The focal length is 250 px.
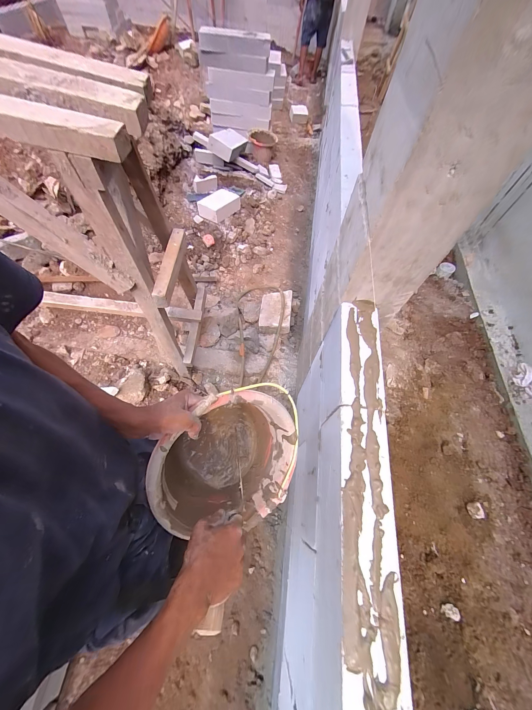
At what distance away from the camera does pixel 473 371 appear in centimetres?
141.8

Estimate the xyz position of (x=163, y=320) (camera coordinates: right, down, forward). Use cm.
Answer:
(-39.4, -13.1, 94.8)

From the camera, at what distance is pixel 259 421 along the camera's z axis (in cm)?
62.3

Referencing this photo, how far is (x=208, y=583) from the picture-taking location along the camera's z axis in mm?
312

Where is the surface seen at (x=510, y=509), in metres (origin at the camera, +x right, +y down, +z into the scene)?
(1.128, 0.710, 1.141)

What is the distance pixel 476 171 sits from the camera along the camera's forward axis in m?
0.389

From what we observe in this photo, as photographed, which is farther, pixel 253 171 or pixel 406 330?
pixel 253 171

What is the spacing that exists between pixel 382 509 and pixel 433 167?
58.2 cm

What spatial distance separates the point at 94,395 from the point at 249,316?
47.34 inches

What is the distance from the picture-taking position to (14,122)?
0.449 m

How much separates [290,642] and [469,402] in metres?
1.356

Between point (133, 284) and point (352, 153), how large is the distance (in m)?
1.130

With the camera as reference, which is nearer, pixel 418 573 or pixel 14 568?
pixel 14 568

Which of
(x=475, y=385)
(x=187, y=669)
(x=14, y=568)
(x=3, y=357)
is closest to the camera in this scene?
(x=14, y=568)

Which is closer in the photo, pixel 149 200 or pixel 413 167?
pixel 413 167

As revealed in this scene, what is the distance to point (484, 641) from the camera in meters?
0.925

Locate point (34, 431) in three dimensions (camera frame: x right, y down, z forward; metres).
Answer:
(-0.192, 0.064, 0.205)

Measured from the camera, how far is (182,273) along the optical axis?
1199 mm

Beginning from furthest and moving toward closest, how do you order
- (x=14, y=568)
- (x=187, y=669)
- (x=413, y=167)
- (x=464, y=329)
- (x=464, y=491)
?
(x=464, y=329) → (x=464, y=491) → (x=187, y=669) → (x=413, y=167) → (x=14, y=568)

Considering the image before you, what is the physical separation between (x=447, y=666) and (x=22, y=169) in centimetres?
314.1

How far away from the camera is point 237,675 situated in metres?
0.859

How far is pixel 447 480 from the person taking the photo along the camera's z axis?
1.202 metres

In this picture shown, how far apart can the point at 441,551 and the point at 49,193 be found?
9.143 ft
